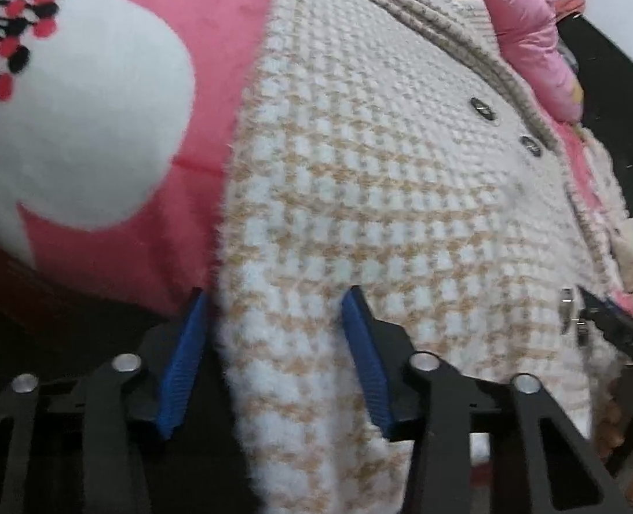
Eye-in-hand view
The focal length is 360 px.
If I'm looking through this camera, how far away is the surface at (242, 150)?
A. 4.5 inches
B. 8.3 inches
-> A. 4.5 inches
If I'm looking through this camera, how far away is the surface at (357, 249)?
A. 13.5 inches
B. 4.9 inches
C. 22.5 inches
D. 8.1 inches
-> B. 4.9 inches
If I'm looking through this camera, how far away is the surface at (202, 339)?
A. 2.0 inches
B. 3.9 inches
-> B. 3.9 inches
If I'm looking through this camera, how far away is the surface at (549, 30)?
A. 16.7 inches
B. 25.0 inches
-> B. 25.0 inches
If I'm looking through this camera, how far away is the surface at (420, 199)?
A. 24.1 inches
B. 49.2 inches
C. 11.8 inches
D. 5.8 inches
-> D. 5.8 inches
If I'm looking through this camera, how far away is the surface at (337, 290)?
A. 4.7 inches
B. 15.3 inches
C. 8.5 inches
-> A. 4.7 inches
